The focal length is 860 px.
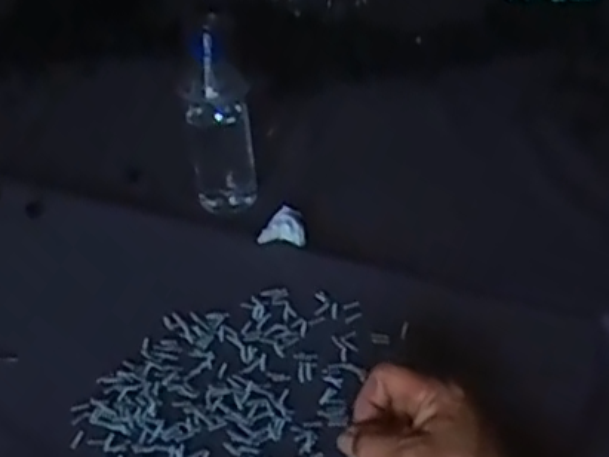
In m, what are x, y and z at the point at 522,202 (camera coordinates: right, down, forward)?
(0.220, -0.026, 0.870)

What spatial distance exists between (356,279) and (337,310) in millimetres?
61

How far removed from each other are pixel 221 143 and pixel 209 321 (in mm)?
224

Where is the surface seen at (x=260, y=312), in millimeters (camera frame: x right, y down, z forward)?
(-35, 65, 668)

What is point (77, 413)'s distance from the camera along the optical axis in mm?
596

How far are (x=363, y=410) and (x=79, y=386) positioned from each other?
0.738ft

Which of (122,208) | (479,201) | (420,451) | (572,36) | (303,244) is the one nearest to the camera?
(420,451)

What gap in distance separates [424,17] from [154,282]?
0.630m

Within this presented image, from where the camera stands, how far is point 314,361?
61.7 cm

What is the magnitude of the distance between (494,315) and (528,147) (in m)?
0.241

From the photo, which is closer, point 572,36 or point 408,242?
point 408,242

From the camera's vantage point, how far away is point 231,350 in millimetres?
633

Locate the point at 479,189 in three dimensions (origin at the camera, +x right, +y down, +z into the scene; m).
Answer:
(0.187, -0.042, 0.923)

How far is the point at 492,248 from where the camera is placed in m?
0.914

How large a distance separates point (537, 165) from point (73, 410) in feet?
1.653

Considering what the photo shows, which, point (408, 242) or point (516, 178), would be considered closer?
point (516, 178)

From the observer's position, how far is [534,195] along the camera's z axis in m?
0.850

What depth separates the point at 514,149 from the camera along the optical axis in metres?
0.872

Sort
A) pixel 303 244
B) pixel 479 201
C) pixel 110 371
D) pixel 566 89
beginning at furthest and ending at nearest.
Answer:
1. pixel 566 89
2. pixel 479 201
3. pixel 303 244
4. pixel 110 371

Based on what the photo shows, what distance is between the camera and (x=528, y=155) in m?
0.856

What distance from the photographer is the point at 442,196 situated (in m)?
0.965

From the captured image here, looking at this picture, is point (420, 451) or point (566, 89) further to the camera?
point (566, 89)

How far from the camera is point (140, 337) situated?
0.662m
